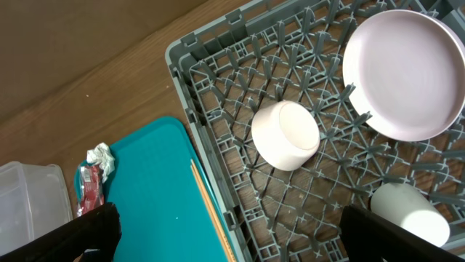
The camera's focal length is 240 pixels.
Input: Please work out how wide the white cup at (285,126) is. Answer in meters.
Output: 0.109
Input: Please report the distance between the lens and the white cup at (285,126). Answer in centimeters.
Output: 35.9
